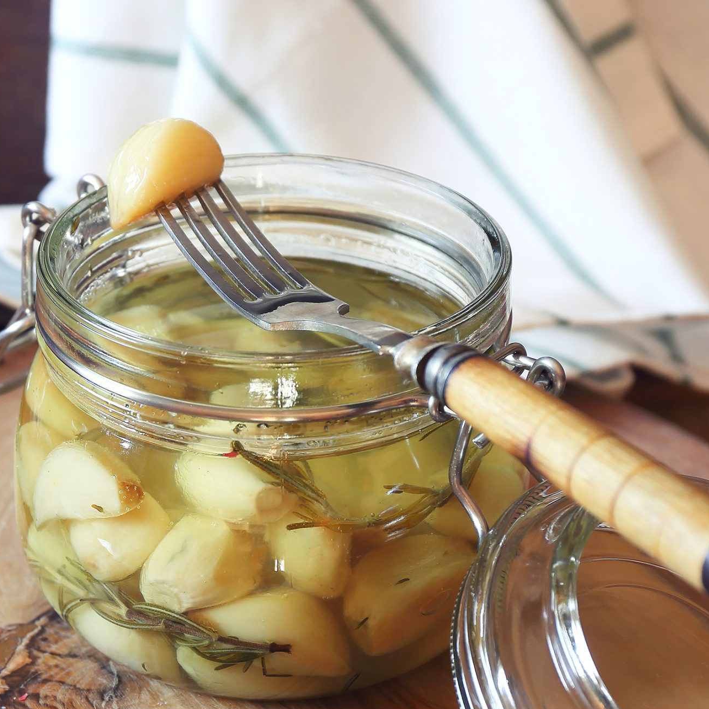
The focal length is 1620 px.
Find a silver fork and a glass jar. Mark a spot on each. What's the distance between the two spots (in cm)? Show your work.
Silver fork: pixel (496, 408), depth ≈ 27.0 cm
Glass jar: pixel (257, 439), depth ≈ 30.4 cm
Gap in the image plane ≈ 4.1 cm
Depth gap = 30.4 - 27.0 = 3.4 cm
Straight-line distance = √(gap in the image plane² + depth gap²) = √(4.1² + 3.4²) = 5.3 cm
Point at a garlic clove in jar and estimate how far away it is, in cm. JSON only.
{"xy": [253, 678], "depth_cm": 32.2}
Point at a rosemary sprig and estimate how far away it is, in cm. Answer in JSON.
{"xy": [151, 616], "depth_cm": 31.5}
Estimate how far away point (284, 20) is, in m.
0.51
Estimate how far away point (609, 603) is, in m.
0.31
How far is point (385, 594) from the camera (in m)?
0.31
